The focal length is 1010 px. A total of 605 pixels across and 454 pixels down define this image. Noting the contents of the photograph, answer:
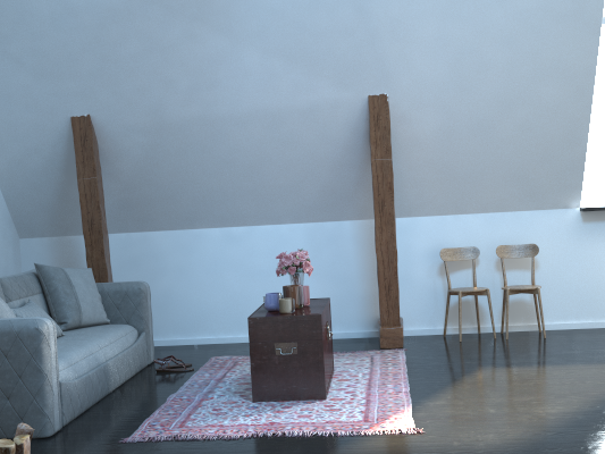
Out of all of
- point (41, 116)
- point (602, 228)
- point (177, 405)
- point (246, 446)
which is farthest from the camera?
point (602, 228)

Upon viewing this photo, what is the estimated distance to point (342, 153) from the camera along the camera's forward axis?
7673 mm

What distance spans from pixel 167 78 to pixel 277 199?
137cm

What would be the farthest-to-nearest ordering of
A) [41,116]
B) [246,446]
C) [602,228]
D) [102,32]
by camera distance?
[602,228], [41,116], [102,32], [246,446]

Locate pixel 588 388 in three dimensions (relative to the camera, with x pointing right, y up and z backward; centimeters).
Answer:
(159, -90, -569)

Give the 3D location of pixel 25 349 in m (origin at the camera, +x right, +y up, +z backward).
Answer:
(-1.41, -0.62, -5.08)

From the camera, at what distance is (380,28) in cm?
693

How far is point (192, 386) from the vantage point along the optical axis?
6.36 meters

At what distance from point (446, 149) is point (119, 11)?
8.57 feet

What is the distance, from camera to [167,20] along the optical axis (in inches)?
272

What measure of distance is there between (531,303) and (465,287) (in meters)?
0.57

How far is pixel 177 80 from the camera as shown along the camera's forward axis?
7246 mm

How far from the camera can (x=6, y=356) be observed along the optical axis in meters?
5.09

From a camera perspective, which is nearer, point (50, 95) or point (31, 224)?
point (50, 95)

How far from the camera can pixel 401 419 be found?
5.13 m

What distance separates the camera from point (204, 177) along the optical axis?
7863 mm

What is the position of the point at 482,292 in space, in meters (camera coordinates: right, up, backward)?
(1.38, -0.50, -7.75)

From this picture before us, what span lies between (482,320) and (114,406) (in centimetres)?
339

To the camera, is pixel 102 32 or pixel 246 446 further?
pixel 102 32

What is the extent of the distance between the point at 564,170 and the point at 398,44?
5.66ft

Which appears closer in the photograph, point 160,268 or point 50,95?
point 50,95

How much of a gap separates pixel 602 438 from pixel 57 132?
15.5ft

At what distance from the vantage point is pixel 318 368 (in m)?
5.74
